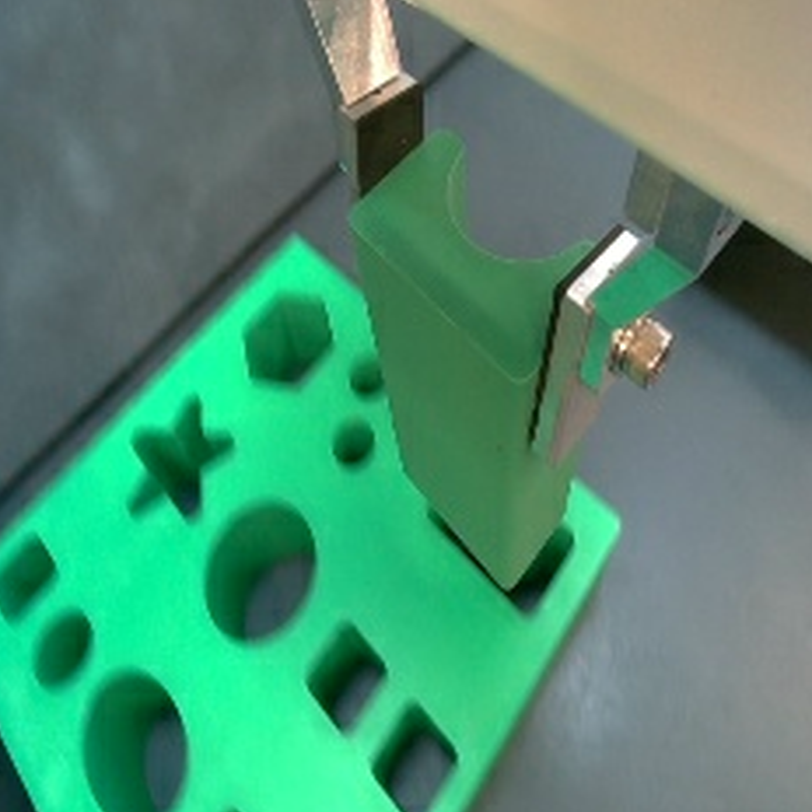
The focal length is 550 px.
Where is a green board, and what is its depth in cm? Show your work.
Position in the image: (92, 607)
Edges: (75, 464), (468, 807)
Size in the image = √((468 − 75)² + (807 − 464)²) = 522 px
True size ≈ 23.4 cm
Distance = focal length × true size / size in the image = 550 × 23.4 / 522 = 24.7 cm
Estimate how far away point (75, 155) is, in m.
0.34
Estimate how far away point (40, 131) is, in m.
0.33
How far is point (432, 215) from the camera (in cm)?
13.6
